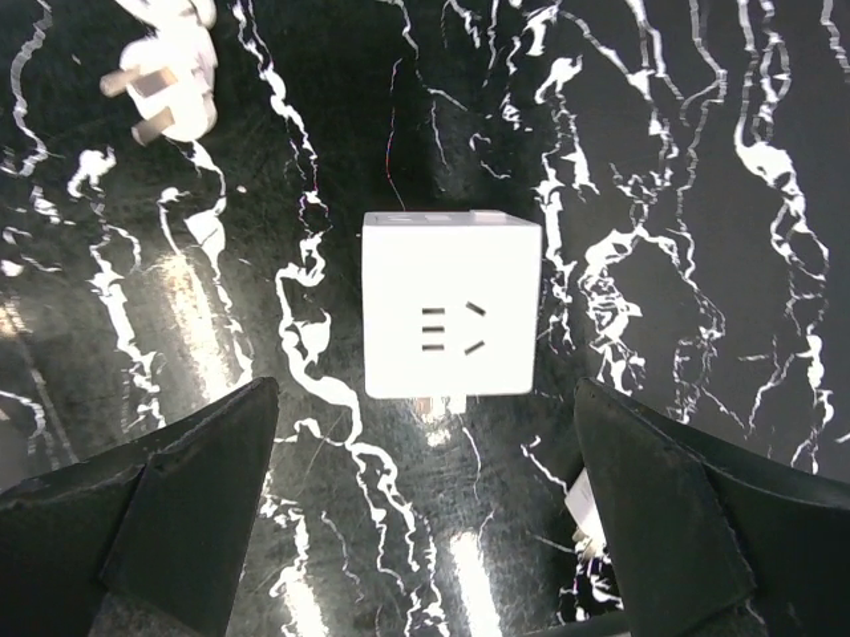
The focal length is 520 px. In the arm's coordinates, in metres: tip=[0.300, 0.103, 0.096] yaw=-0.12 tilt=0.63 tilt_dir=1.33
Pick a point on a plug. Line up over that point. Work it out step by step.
Plug: at (166, 69)
Where the gripper would land: (418, 362)
Offset right in the image ≈ -0.083 m
Offset up in the image ≈ 0.098 m
Image right, in the arm's axes = (cos(yaw), sin(yaw)) = (cos(-0.12), sin(-0.12)) = (0.993, -0.120)
Image up, in the arm's axes = (-sin(yaw), cos(yaw)) = (0.120, 0.993)
Move = offset right × image right + offset up × image up = -0.083 × (0.993, -0.120) + 0.098 × (0.120, 0.993) = (-0.071, 0.107) m
Goal = tip + move = (0.300, 0.103) + (-0.071, 0.107) = (0.229, 0.210) m
Length of the move = √((-0.071)² + 0.107²) = 0.128 m
Already lined up (within 0.02 m)? 0.128 ≥ 0.02, so no
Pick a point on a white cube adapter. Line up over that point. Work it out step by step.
White cube adapter: at (449, 278)
Where the gripper would land: (418, 362)
Offset right in the image ≈ 0.011 m
Offset up in the image ≈ 0.028 m
Image right, in the arm's axes = (cos(yaw), sin(yaw)) = (cos(-0.12), sin(-0.12)) = (0.993, -0.120)
Image up, in the arm's axes = (-sin(yaw), cos(yaw)) = (0.120, 0.993)
Move = offset right × image right + offset up × image up = 0.011 × (0.993, -0.120) + 0.028 × (0.120, 0.993) = (0.014, 0.026) m
Goal = tip + move = (0.300, 0.103) + (0.014, 0.026) = (0.314, 0.129) m
Length of the move = √(0.014² + 0.026²) = 0.030 m
Already lined up (within 0.02 m)? 0.030 ≥ 0.02, so no
